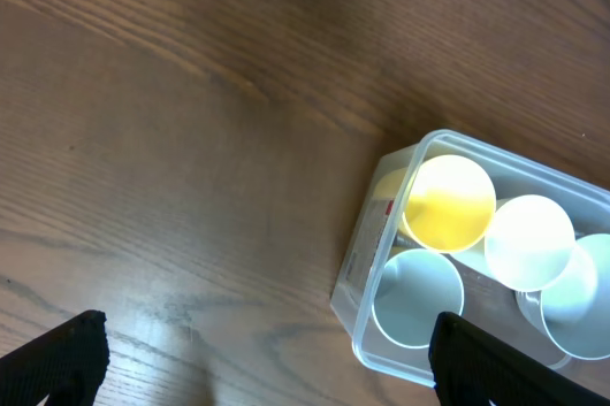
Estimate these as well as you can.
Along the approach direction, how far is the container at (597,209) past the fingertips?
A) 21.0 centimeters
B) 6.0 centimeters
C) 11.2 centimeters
A
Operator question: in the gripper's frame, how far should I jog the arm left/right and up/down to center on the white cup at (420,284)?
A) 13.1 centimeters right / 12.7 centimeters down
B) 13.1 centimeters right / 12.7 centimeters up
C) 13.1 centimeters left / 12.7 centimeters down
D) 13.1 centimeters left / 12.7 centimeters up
A
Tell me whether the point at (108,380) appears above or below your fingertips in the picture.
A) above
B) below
B
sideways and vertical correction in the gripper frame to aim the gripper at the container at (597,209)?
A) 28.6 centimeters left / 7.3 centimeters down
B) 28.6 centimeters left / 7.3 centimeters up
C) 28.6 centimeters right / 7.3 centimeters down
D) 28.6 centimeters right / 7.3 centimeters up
C
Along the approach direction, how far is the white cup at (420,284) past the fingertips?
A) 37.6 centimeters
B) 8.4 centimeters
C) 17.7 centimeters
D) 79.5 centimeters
C
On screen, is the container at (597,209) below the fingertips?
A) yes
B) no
B
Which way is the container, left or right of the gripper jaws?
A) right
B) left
A
